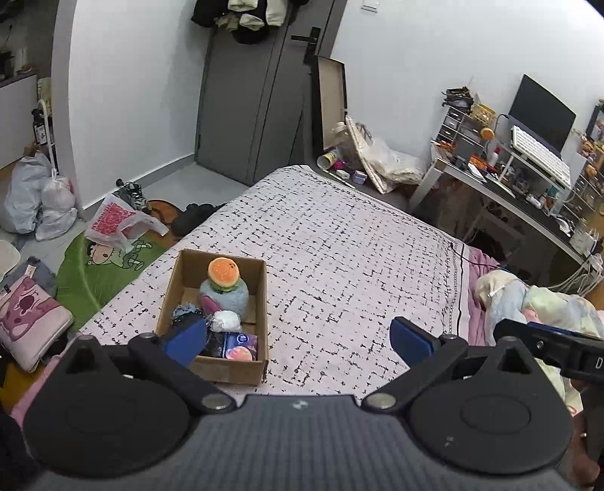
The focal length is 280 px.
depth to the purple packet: 40.8 cm
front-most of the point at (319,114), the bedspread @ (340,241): the bedspread @ (340,241)
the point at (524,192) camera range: 94.1 cm
